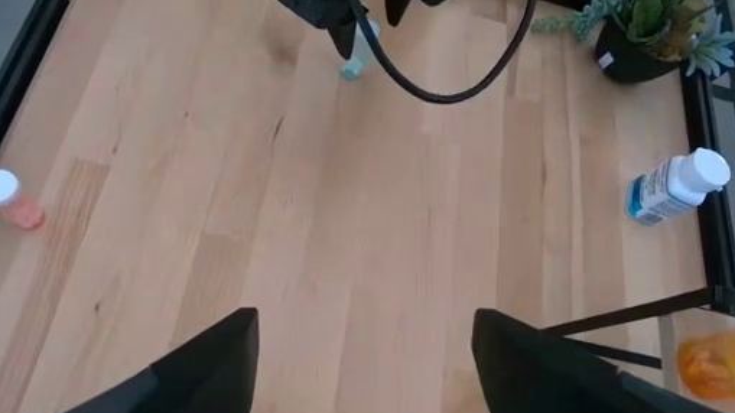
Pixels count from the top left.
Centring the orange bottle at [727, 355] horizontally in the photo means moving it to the left.
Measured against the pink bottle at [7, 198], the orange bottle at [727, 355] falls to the right in the image.
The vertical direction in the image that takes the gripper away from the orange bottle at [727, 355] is up.
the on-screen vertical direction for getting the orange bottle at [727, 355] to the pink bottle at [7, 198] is up
